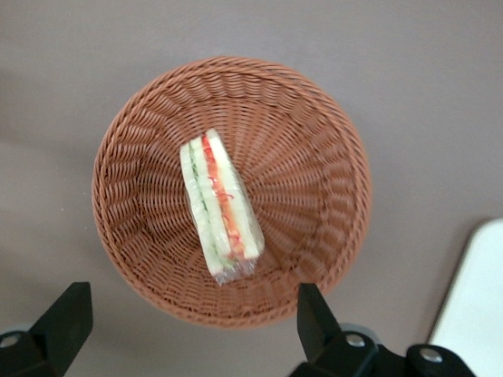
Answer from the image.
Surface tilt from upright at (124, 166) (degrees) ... 29°
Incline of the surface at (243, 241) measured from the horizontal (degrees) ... 34°
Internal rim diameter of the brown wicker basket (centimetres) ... 27.4 cm
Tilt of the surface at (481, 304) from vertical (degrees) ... 90°
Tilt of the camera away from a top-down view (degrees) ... 12°
